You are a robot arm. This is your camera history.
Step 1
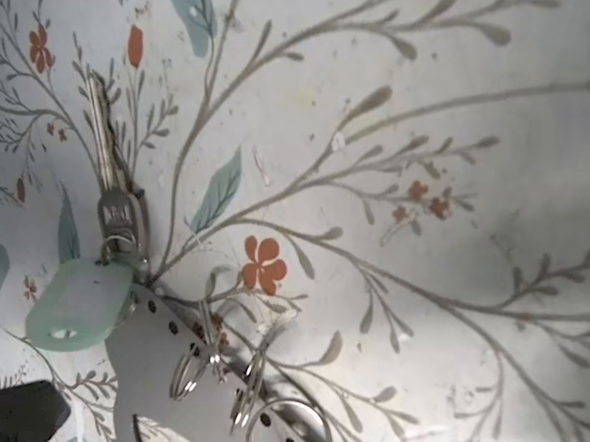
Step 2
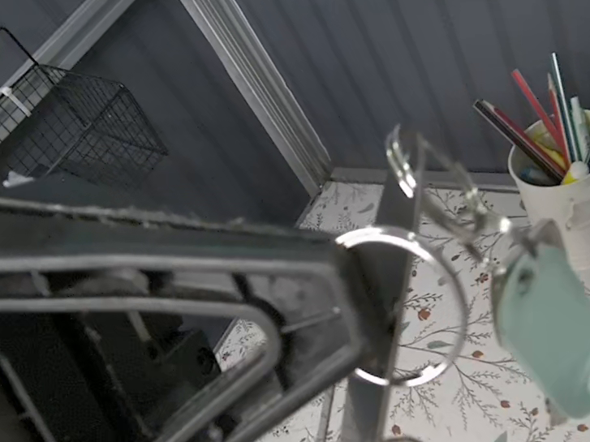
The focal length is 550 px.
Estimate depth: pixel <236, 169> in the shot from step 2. It's roughly 84.4 cm from the lens.
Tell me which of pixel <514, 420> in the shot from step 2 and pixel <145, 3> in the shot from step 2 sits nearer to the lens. Pixel <514, 420> in the shot from step 2 is closest.
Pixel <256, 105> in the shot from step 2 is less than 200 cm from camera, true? yep
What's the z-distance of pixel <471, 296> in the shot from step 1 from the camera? It's 11.3 cm away.
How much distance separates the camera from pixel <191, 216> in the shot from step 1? Around 16.1 cm.
